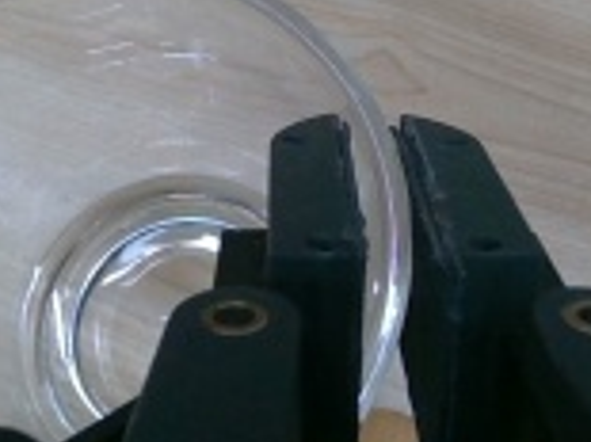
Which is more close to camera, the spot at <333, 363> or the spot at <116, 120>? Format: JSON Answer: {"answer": "spot at <333, 363>"}
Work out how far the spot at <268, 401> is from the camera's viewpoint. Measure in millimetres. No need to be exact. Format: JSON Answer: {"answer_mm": 65}
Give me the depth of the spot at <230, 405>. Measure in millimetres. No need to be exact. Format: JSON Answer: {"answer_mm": 64}
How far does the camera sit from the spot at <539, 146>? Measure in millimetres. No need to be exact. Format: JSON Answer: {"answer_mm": 186}
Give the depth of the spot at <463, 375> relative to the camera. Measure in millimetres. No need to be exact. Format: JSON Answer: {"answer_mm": 82}
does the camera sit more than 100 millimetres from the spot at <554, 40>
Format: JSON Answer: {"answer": true}
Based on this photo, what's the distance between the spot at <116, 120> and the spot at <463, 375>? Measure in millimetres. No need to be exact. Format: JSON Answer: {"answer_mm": 109}
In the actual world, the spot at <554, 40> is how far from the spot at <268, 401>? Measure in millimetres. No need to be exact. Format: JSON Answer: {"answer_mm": 154}
